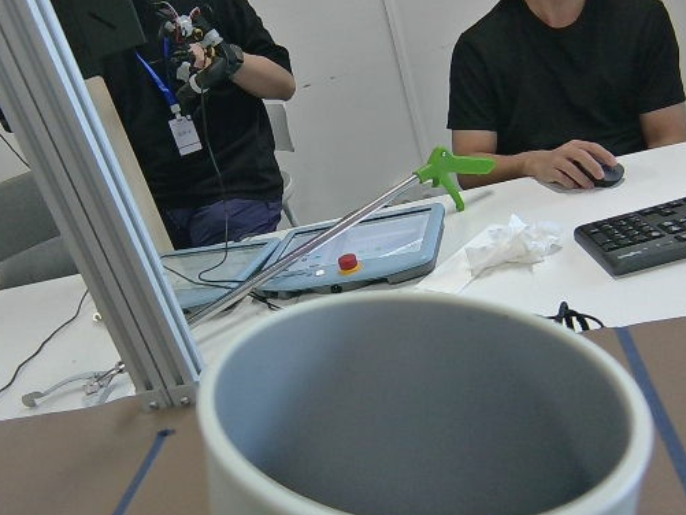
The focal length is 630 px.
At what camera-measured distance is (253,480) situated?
4.02 inches

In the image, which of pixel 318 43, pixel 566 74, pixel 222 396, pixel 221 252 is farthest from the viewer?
pixel 318 43

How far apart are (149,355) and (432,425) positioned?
1.507 ft

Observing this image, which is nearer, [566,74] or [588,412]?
[588,412]

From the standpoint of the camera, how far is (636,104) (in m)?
1.296

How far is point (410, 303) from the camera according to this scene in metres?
0.156

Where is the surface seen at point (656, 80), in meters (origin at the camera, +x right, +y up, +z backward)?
(0.627, 0.355, -1.264)

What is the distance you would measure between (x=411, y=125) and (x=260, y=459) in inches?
91.50

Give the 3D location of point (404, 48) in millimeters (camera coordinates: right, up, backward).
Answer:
(223, 757, -2275)

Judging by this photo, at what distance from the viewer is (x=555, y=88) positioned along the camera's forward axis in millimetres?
1310

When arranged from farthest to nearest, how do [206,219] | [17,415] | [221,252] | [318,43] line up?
[318,43]
[206,219]
[221,252]
[17,415]

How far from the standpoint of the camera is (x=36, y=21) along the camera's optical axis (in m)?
0.456

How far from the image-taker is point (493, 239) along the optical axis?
0.916 meters

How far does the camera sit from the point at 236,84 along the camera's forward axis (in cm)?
153.7

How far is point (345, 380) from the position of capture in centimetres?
15.8

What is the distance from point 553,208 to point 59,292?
3.308ft

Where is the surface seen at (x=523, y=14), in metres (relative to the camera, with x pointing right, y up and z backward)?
(0.378, 0.509, -1.314)

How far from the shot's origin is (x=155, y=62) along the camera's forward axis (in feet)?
4.957

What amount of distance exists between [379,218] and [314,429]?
3.169 ft

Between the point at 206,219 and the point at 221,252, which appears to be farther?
the point at 206,219

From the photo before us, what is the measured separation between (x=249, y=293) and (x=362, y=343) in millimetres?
868

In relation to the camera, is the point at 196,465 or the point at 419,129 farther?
the point at 419,129

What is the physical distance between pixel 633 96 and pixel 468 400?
131.4 cm
